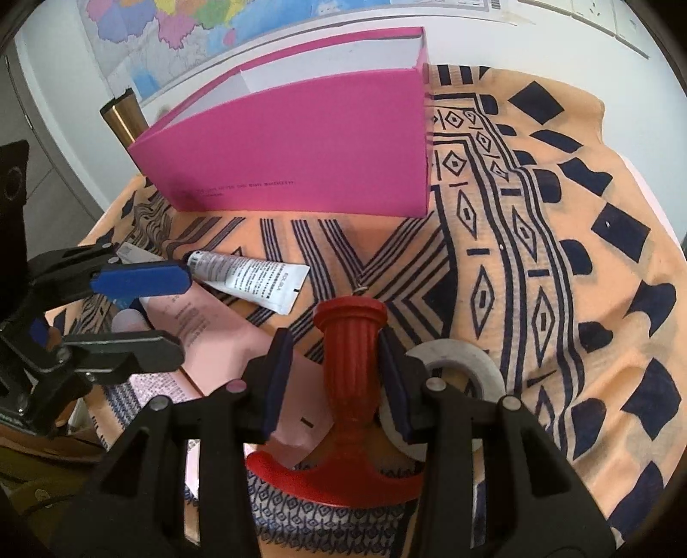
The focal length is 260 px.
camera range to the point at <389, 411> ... 10.6 centimeters
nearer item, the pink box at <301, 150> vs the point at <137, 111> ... the pink box at <301, 150>
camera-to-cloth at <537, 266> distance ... 12.9 centimeters
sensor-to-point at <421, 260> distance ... 15.6 centimeters
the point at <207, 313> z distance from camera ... 14.3 centimeters
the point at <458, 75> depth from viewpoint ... 24.4 centimeters
